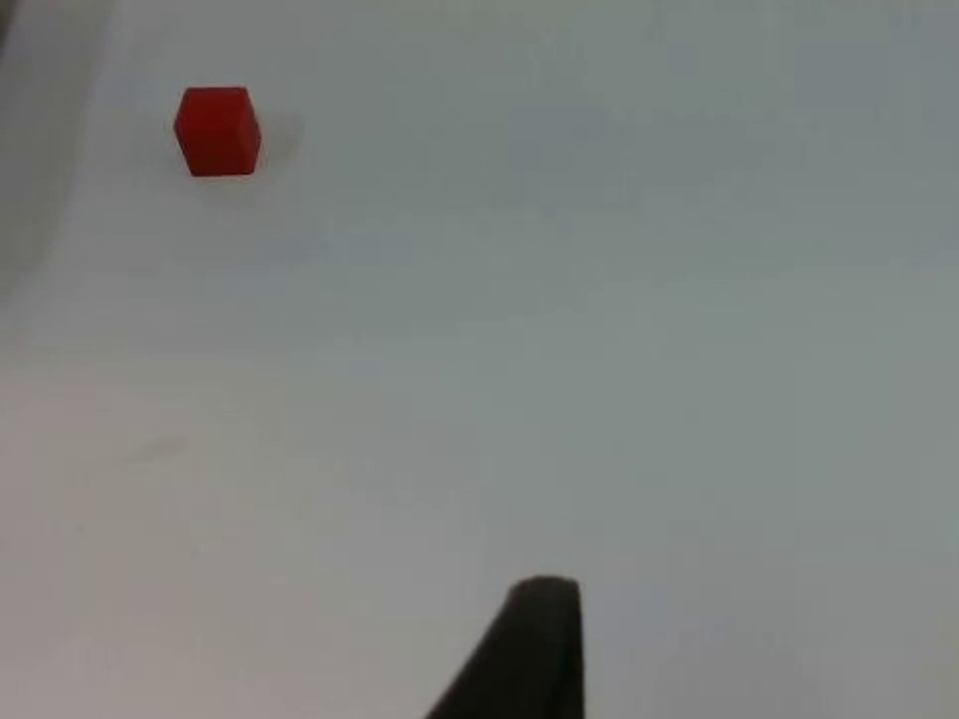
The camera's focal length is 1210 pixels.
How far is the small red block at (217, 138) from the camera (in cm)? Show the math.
Physical size ≈ 4.0 cm
Edge pixels: (217, 88), (217, 175)
Size in the image = 175 − 88 = 87 px
Depth = focal length × physical size ÷ size in the image = 1210 × 4.0 ÷ 87 = 55.6 cm
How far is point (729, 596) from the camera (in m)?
0.430
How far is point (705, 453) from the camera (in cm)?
46.8
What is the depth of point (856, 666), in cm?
41.3
